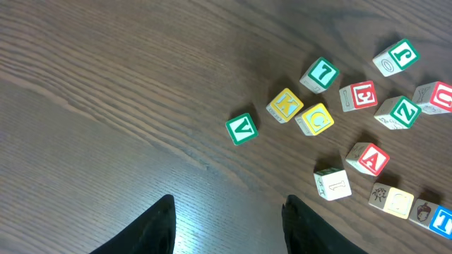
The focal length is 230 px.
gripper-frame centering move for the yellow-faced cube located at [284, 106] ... right 2.7 inches, then down 1.0 inches
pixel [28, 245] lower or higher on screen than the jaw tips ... lower
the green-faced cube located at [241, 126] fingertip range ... 7.0 inches
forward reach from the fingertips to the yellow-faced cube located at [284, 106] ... 7.2 inches
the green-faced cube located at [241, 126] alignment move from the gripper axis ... right 0.6 inches, then down 1.8 inches
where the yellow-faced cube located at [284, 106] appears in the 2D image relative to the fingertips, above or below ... above
